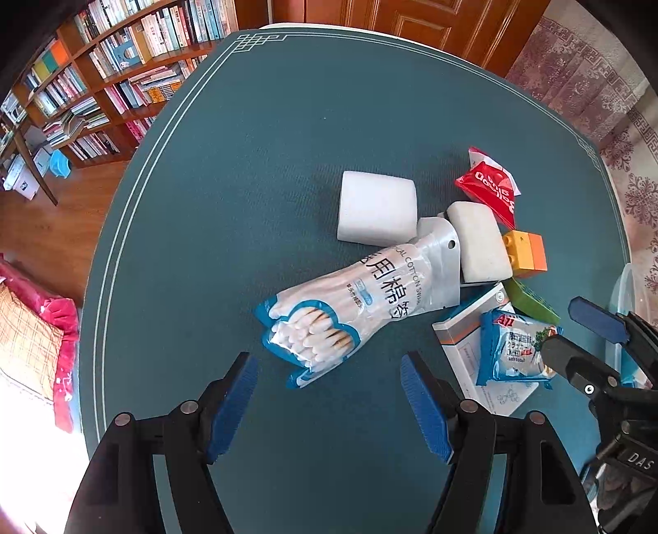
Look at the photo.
> depth check: the cotton swab bag at (x=353, y=308) vs the spot at pixel (x=491, y=148), which is farther
the spot at pixel (x=491, y=148)
> depth of the spot at pixel (x=214, y=274)
No need to be exact.
169 mm
> Say the depth of the spot at pixel (x=219, y=329). No need to be exact.
162 mm
> So how far is the spot at pixel (x=322, y=205) from the cotton swab bag at (x=353, y=308)? No need to be exact.
92 mm
> Tell me how far into the scene the spot at pixel (x=322, y=205) sits, measured from the camera. No need to be exact.
182 mm
> What's the range from the camera to the spot at pixel (x=381, y=501)? No need to be exact.
145 mm
> The spot at pixel (x=510, y=170) is how far from the spot at pixel (x=214, y=274)? No need to be exact.
306 mm
